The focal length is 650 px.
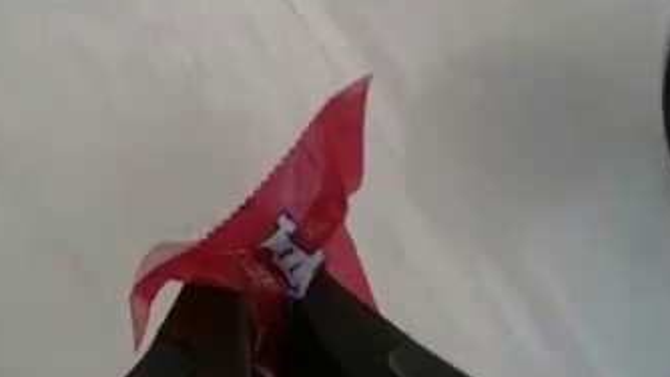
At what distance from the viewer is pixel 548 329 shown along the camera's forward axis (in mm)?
346

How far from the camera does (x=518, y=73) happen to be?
0.334 meters

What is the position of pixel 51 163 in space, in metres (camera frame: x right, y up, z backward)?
(-0.135, 0.012, -0.293)

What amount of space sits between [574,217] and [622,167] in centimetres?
3.3

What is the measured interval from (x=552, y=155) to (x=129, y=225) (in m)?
0.208

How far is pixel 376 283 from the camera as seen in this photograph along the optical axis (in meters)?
0.328

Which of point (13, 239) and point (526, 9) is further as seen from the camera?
point (526, 9)

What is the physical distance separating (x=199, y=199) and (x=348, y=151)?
0.728ft

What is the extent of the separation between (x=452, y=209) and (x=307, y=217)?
9.66 inches

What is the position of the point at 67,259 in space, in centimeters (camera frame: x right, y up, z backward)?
(-12.9, -3.5, -29.8)

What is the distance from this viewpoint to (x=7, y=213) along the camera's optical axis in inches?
11.45

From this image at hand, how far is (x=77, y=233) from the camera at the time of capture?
298mm

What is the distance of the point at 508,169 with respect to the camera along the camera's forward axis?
13.23 inches

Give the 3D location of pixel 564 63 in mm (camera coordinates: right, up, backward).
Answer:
(108, 60, -338)

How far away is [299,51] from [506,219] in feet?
0.425

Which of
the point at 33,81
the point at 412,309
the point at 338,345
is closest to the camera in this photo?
the point at 338,345

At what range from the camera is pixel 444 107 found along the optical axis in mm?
328

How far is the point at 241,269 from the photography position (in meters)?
0.091

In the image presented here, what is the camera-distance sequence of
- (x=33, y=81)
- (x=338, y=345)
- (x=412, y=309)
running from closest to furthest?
1. (x=338, y=345)
2. (x=33, y=81)
3. (x=412, y=309)

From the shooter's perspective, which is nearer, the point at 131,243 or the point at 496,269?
the point at 131,243

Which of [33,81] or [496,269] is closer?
[33,81]

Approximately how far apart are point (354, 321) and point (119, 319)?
25.1cm

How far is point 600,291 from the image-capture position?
0.349 m
